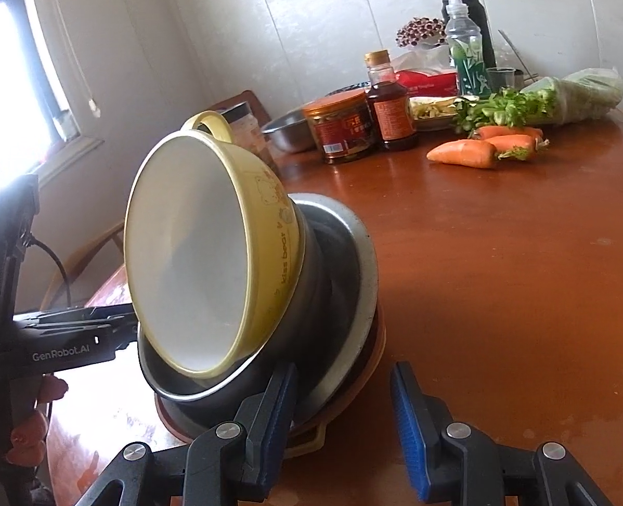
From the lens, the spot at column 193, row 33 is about 1207 millimeters away.
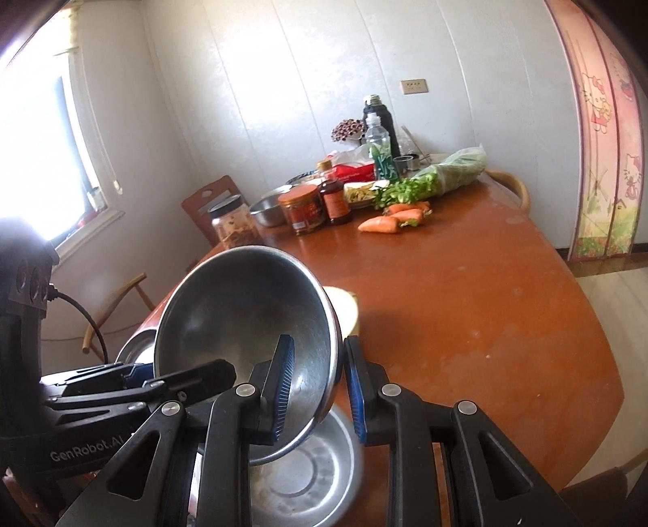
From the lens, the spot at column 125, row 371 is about 122 millimeters away.
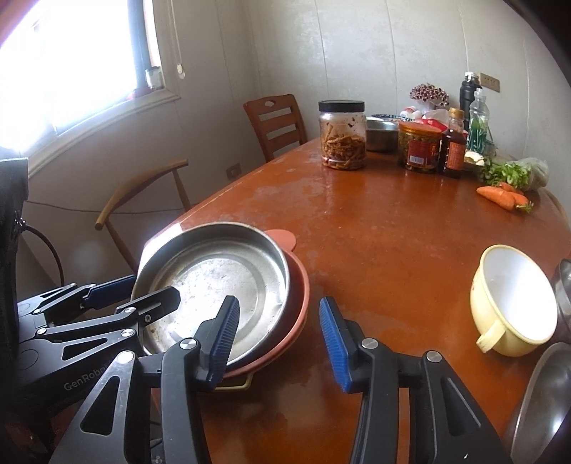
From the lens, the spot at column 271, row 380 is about 139 millimeters away.
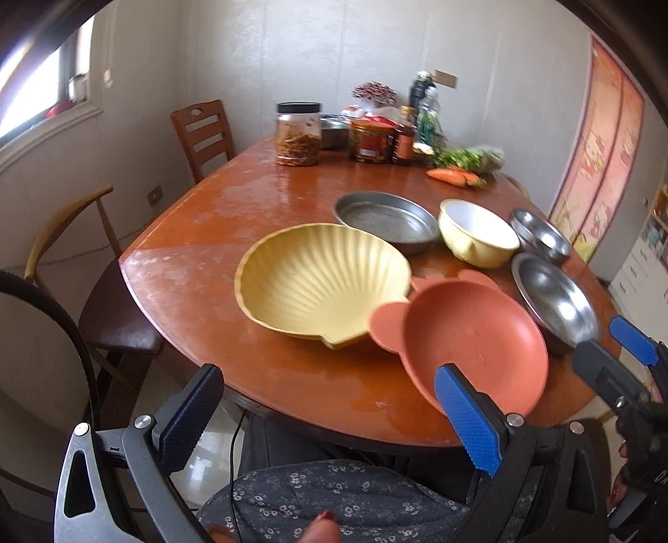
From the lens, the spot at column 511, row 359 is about 185 millimeters away.
